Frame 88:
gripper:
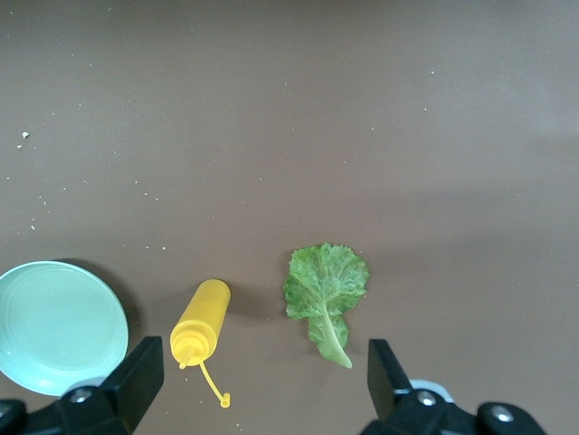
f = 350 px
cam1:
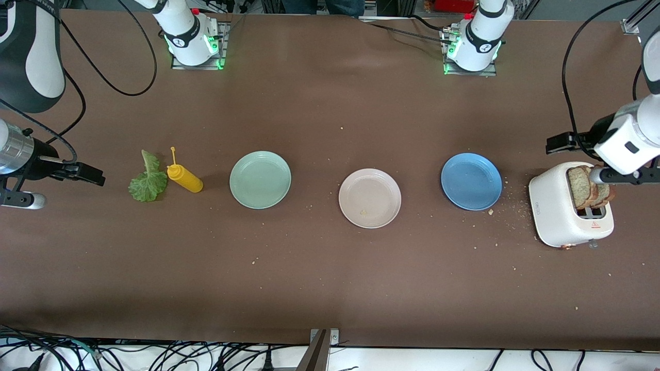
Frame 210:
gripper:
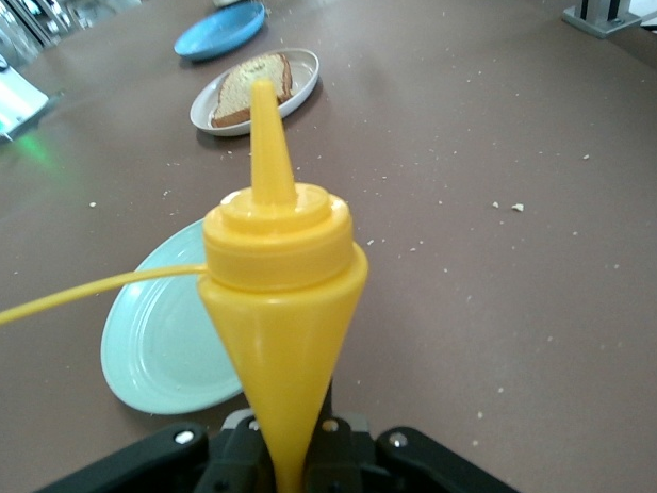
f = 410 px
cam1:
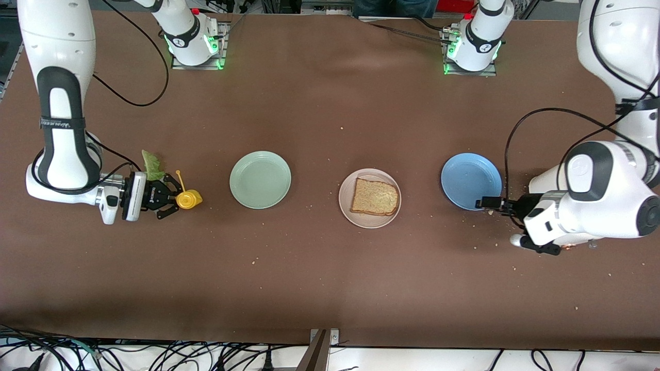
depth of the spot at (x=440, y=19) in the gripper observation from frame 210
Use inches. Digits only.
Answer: 23.2
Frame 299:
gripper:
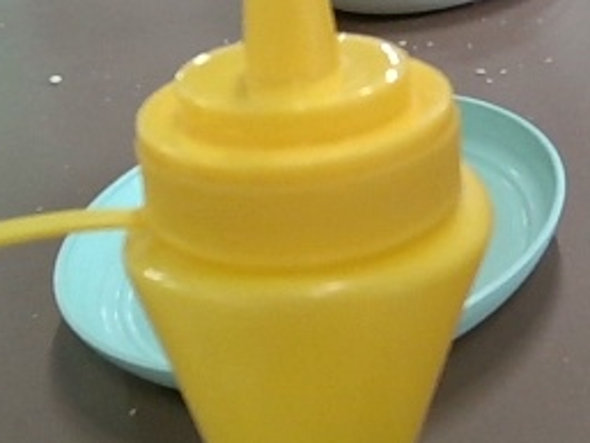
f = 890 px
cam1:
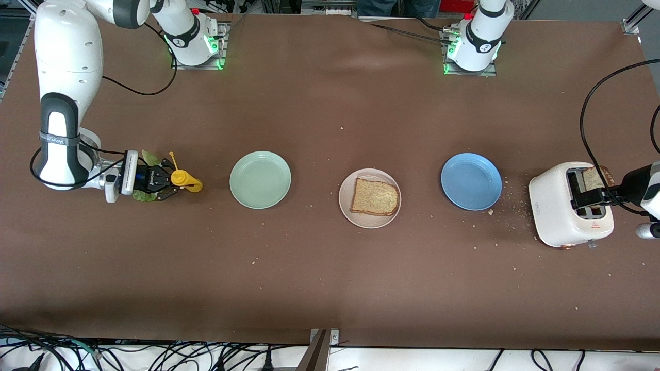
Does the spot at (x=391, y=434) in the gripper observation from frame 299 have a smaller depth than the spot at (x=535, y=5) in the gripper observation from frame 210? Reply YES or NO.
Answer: YES
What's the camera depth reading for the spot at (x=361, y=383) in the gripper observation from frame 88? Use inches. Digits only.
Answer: 20.6
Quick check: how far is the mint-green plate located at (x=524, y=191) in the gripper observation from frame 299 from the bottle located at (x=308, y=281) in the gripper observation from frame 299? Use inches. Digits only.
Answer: 10.6
